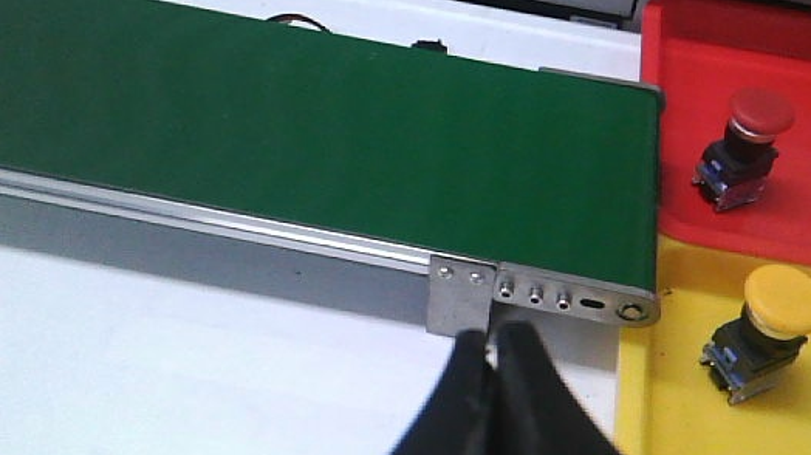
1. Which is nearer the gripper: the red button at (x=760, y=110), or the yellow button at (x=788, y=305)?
yellow button
